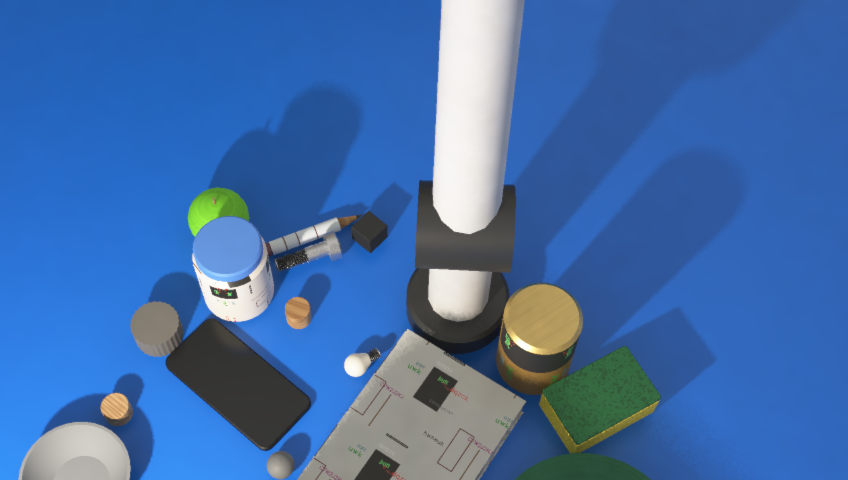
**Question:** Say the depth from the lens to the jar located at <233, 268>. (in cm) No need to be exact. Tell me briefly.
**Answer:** Roughly 115 cm.

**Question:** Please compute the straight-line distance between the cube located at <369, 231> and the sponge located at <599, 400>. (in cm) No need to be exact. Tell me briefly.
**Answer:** Around 29 cm.

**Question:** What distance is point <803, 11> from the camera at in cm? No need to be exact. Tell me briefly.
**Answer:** About 145 cm.

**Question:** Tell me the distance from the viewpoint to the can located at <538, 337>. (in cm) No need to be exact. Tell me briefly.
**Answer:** Roughly 112 cm.

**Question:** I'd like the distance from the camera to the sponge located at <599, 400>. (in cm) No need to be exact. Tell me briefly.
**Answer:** 117 cm.

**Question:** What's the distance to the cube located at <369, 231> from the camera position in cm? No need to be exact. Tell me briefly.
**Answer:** Somewhere near 126 cm.

